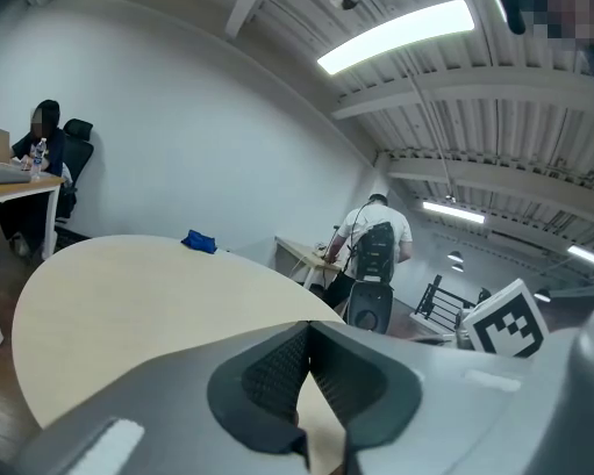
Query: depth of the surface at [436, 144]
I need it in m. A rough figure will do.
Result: ~1.74 m
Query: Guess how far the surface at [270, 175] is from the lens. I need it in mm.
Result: ~1914 mm
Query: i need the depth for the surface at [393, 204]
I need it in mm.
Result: ~3164 mm
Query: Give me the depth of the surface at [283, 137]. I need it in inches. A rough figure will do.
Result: ~72 in
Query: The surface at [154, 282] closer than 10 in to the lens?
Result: no
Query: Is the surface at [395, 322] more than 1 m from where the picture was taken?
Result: yes
